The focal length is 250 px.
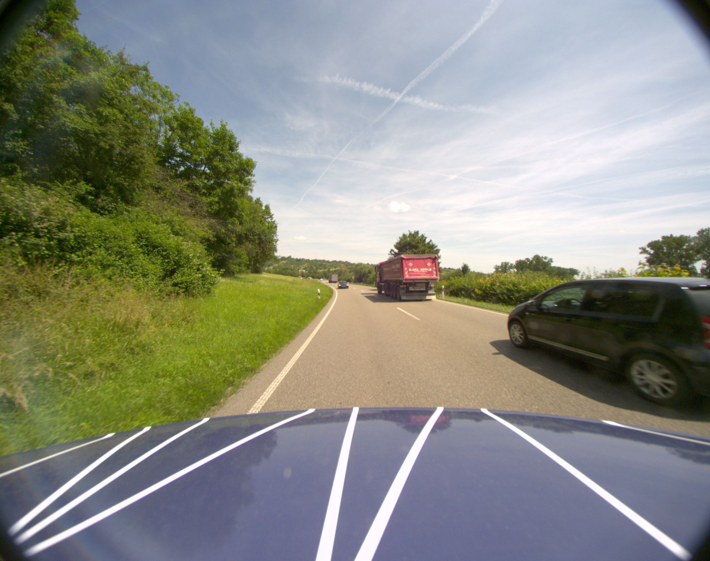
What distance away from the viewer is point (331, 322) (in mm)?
10089

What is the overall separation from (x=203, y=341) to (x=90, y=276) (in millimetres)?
2880

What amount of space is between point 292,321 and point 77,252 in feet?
19.2

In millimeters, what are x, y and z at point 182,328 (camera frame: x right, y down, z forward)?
(-4740, 1234, 6787)

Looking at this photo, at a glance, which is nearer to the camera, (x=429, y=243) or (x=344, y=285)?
(x=429, y=243)

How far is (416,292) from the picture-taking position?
50.5 feet

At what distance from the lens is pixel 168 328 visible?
266 inches

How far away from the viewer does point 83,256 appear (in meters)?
5.86

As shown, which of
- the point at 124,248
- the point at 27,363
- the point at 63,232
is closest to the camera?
the point at 27,363

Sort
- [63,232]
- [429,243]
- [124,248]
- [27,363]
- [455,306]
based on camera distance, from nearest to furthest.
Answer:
[27,363] < [63,232] < [124,248] < [455,306] < [429,243]

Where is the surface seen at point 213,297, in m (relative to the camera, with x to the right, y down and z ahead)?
(-6.25, 0.63, 10.93)

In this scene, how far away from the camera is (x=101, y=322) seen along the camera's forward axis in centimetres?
465

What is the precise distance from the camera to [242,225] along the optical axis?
24.2 metres

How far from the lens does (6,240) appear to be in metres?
4.77

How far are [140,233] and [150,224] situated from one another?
277 centimetres

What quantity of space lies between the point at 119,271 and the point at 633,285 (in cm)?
1522

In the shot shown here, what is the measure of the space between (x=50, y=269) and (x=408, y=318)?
10057 mm

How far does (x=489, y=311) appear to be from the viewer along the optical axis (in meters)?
11.9

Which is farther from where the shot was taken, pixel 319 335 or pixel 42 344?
pixel 319 335

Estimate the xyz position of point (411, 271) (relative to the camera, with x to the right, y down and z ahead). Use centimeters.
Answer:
(322, -67, 1452)

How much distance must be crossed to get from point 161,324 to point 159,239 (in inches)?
163

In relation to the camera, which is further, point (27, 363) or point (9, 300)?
point (9, 300)

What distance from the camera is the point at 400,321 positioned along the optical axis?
9791 millimetres
